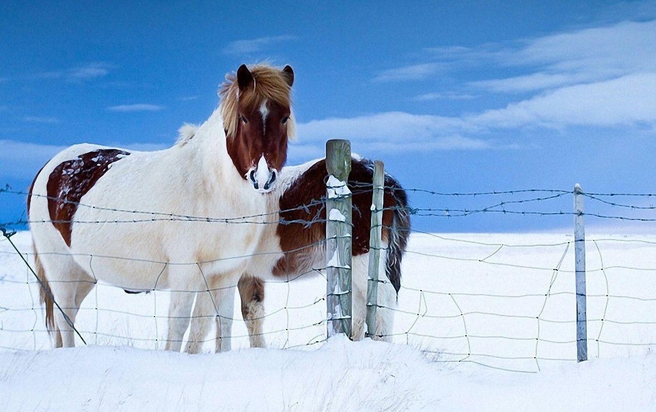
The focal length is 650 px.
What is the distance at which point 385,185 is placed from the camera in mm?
6305

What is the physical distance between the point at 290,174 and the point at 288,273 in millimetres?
1146

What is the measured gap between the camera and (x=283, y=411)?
12.0 feet

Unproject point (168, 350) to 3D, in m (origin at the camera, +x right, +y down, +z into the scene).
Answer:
(-1.25, 1.14, 5.07)

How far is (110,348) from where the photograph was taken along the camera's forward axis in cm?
479

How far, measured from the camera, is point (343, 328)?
4.97m

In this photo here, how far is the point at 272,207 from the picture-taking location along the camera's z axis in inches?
255

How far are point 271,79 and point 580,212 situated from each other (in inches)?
112

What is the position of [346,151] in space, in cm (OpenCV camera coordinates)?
(15, -44, 516)

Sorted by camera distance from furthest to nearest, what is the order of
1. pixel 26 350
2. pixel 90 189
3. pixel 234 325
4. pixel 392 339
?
pixel 234 325 > pixel 90 189 > pixel 392 339 > pixel 26 350

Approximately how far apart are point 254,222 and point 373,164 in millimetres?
1421

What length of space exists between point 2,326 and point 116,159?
171 inches

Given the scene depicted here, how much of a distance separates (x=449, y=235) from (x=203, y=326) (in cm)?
2758

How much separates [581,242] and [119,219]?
14.0 ft

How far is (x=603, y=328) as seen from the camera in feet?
32.2

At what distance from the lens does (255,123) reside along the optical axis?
208 inches

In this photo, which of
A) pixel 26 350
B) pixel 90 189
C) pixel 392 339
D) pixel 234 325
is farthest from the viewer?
pixel 234 325

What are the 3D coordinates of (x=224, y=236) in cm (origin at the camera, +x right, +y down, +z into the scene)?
(-90, 27, 563)

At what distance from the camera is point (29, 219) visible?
8.01 m

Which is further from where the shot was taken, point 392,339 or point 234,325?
point 234,325

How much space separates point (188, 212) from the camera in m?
5.73

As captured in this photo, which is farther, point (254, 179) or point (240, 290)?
point (240, 290)

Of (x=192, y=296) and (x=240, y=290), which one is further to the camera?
(x=240, y=290)
